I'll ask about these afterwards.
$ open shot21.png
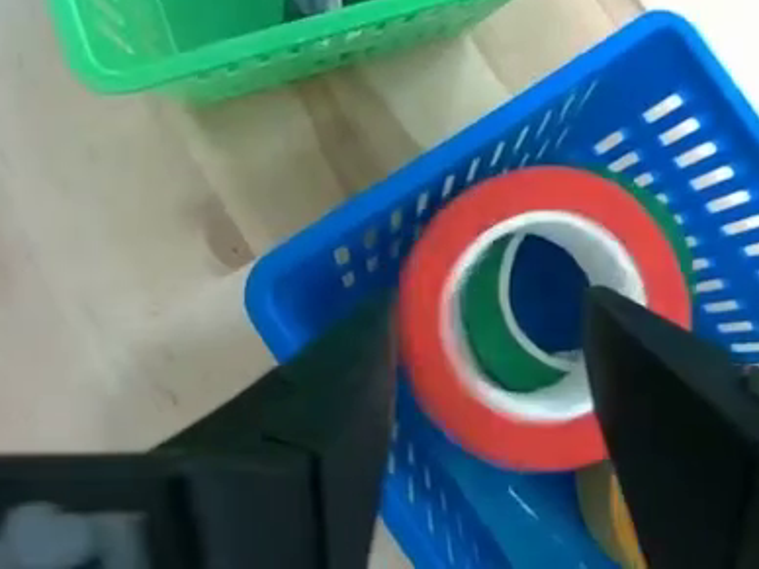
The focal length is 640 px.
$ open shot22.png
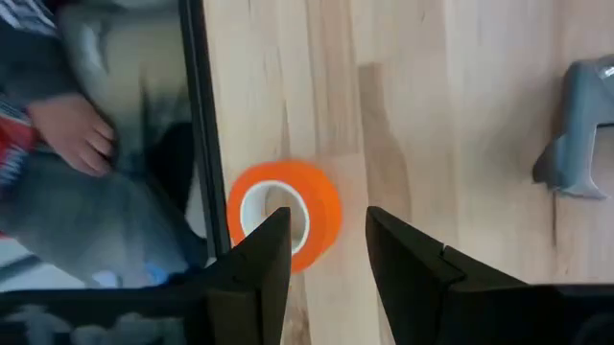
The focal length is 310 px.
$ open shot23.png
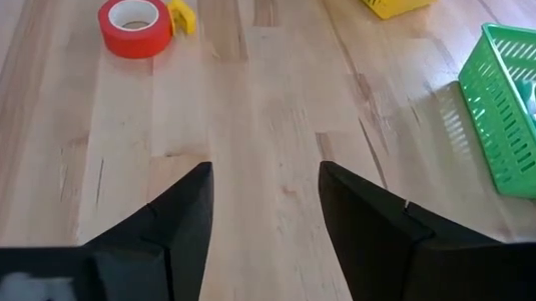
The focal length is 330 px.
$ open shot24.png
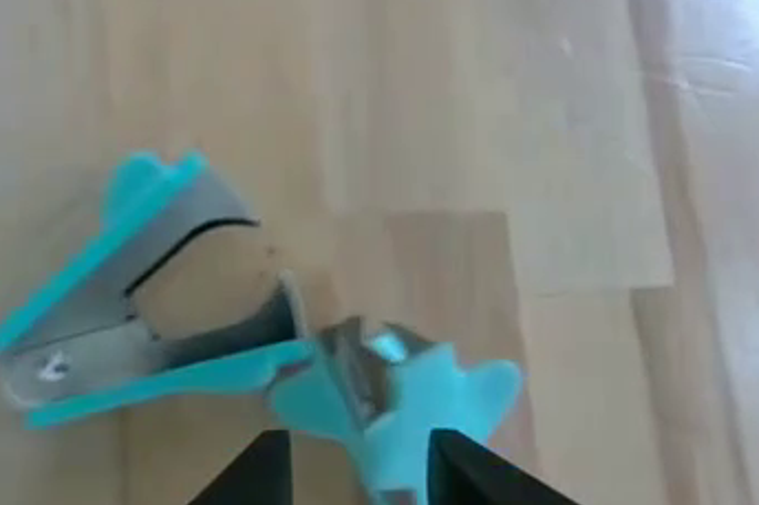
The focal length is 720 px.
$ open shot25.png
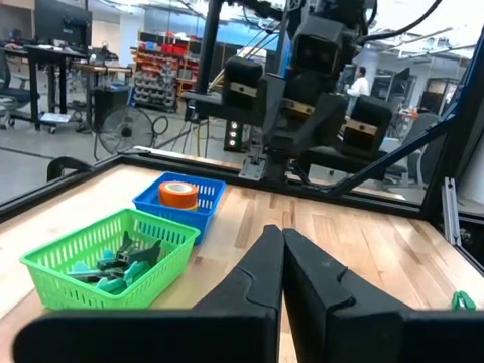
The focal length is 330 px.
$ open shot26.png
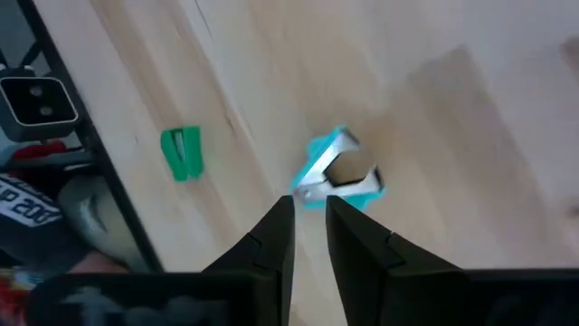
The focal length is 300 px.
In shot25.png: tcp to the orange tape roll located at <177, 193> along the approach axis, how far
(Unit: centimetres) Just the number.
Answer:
38.9
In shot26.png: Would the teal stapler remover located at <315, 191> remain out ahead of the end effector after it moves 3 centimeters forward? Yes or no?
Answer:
Yes
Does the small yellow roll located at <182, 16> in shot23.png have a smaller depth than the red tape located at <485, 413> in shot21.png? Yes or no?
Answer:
No
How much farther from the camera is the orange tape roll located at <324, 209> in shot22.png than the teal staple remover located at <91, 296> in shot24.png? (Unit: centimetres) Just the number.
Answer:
2.5
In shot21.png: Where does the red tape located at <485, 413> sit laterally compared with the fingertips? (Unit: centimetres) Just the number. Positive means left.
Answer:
0.3
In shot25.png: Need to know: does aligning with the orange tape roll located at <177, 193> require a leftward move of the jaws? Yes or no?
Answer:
Yes
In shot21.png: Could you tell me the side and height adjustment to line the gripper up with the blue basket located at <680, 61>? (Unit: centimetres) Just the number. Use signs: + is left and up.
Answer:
-3.7, 4.0
